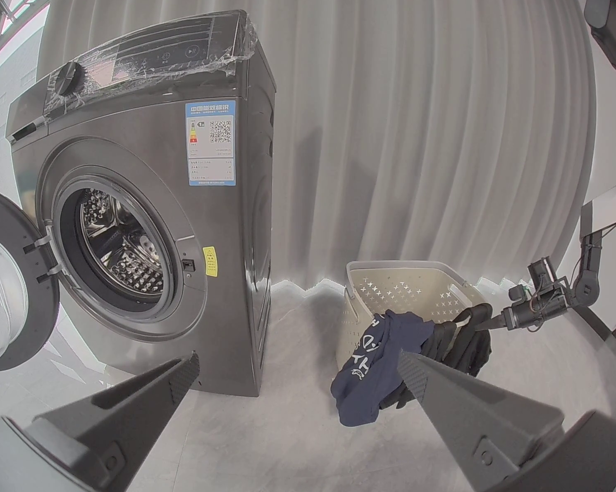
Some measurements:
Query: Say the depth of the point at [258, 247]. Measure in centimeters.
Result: 43
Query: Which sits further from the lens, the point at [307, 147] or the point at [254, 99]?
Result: point at [307, 147]
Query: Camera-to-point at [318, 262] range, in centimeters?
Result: 101
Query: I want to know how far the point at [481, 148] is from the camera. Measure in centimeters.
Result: 78
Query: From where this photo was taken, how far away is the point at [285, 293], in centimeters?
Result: 102
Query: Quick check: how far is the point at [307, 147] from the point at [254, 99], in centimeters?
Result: 53
